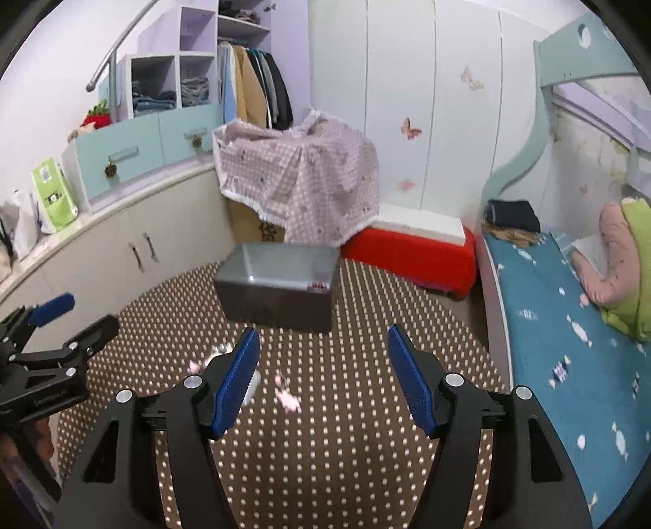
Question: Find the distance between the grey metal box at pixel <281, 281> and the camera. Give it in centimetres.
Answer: Close to 27.4 cm.

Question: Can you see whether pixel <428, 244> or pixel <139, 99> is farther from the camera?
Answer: Pixel <428, 244> is farther.

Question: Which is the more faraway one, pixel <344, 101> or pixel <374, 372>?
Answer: Pixel <344, 101> lies farther out.

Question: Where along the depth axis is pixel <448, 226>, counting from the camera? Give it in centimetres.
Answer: It's roughly 128.4 cm from the lens.

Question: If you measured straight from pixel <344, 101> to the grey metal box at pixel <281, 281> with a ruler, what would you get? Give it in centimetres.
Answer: Straight line: 147.2 cm.

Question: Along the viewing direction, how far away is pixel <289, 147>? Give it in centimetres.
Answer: Roughly 83.4 cm from the viewpoint.

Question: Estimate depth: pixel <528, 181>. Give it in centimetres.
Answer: 104.1 cm or so.

